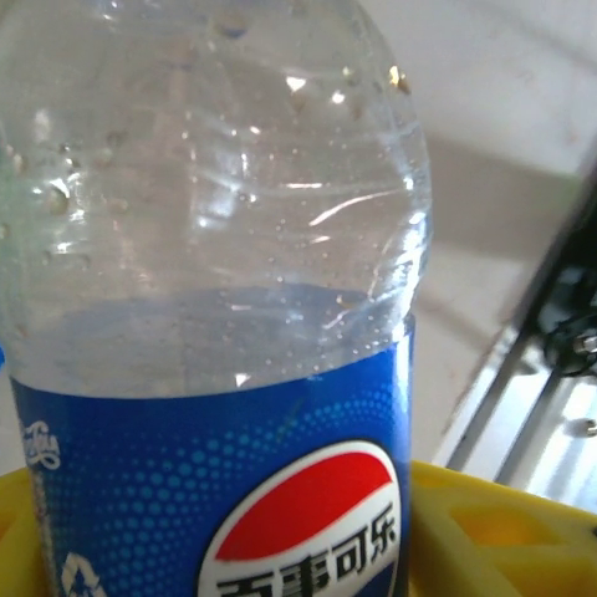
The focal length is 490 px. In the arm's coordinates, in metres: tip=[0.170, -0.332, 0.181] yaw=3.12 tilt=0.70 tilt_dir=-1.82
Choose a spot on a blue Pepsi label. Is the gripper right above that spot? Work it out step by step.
Blue Pepsi label: pixel (121, 510)
Spot straight below the gripper: (241, 479)
Error right in the image ≈ -0.020 m
Error up in the image ≈ 0.004 m
Image right, in the arm's axes = (cos(yaw), sin(yaw)) = (cos(3.12), sin(3.12)) = (-1.000, 0.022)
Image up, in the arm's axes = (-sin(yaw), cos(yaw)) = (-0.022, -1.000)
Move = error right · image right + error up · image up = -0.020 · (-1.000, 0.022) + 0.004 · (-0.022, -1.000) = (0.020, -0.004) m
Target = tip + move = (0.170, -0.332) + (0.020, -0.004) = (0.190, -0.336) m
Distance to move = √(0.020² + (-0.004)²) = 0.02040 m
Lined up (within 0.02 m)? 0.02040 ≥ 0.02, so no
